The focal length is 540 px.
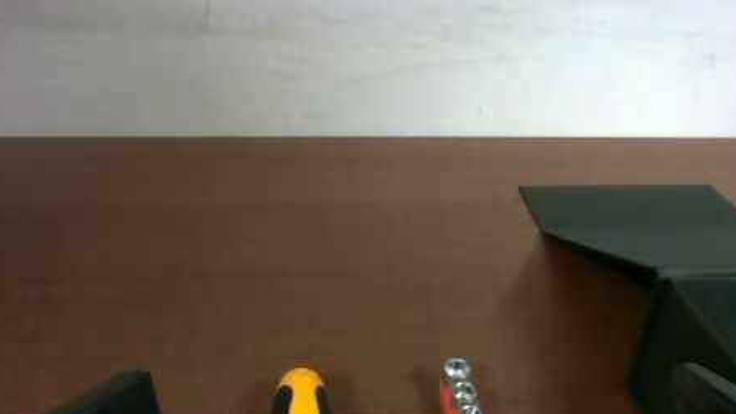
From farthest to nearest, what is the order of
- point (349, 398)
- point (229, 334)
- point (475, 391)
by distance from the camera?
1. point (229, 334)
2. point (349, 398)
3. point (475, 391)

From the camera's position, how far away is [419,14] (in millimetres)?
568

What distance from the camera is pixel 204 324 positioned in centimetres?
37.1

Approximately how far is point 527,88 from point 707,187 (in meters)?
0.222

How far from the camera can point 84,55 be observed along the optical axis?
1.928ft

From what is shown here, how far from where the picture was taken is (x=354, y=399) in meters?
0.312

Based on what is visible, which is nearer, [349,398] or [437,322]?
[349,398]

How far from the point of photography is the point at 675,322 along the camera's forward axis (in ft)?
0.879

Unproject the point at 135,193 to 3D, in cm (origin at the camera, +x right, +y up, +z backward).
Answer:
(-21.6, 1.2, -52.2)

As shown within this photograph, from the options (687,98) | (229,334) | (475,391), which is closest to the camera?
(475,391)

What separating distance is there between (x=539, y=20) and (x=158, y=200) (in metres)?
0.432

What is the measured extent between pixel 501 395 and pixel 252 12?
0.452 metres

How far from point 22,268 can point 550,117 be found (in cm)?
54.4

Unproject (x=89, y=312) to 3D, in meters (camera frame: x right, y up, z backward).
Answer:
(-0.189, -0.072, -0.382)

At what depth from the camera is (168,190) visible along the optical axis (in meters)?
0.529

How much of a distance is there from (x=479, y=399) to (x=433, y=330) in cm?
6.2

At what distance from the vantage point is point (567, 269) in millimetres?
415

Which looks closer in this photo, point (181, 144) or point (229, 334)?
point (229, 334)

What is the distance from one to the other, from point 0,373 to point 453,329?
0.912 feet

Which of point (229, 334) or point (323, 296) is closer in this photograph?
point (229, 334)

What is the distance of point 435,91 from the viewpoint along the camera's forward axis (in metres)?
0.613

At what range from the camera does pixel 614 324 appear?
36.2 centimetres

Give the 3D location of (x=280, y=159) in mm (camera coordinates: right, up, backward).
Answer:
(-93, 52, -590)
